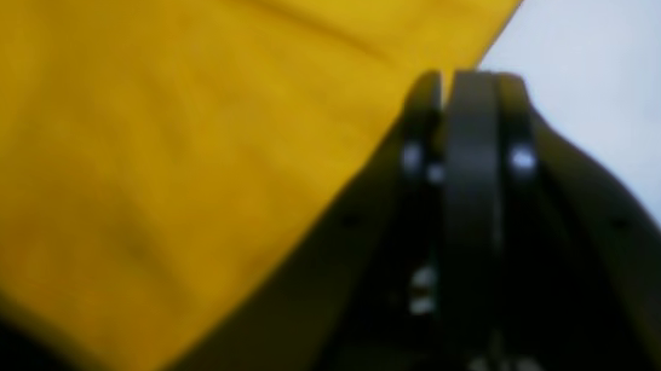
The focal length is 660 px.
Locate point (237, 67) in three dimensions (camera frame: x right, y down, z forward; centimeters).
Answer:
(-2.2, -3.0, 17.5)

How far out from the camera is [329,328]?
69mm

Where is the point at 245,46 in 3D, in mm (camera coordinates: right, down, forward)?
(-20, -35, 175)

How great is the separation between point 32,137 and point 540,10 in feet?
0.425

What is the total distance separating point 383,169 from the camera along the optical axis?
0.308ft

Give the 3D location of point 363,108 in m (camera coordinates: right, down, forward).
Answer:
(0.009, -0.019, 0.162)

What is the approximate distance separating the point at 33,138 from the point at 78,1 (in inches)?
1.48

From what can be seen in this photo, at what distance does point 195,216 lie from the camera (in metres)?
0.171

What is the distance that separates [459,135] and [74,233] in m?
0.118

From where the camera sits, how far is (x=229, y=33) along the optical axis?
17.7 cm

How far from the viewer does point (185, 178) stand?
0.173 meters

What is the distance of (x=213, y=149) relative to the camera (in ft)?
0.565

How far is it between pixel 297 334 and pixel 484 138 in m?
0.040

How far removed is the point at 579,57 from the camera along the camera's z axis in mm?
145

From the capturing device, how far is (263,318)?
0.238 feet

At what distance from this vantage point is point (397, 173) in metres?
0.092
